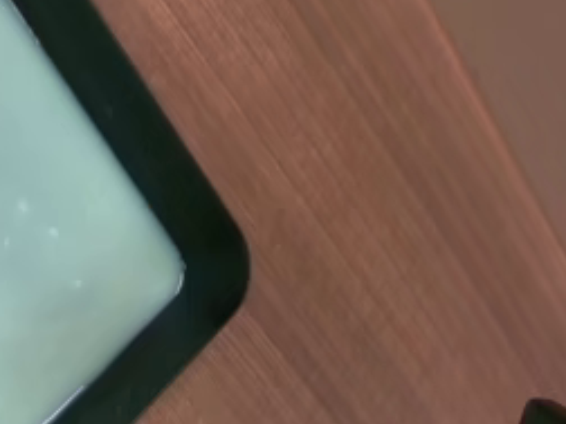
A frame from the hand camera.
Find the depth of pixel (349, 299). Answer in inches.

Maybe 15.7 in.

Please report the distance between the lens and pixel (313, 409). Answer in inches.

It's roughly 14.7 in from the lens.

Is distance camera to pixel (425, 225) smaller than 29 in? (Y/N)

Y

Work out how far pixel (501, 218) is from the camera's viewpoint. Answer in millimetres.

The camera is 501 mm from pixel (501, 218).

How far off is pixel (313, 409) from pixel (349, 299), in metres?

Around 0.062 m, point to point.

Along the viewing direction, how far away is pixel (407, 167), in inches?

17.6 in, roughly.

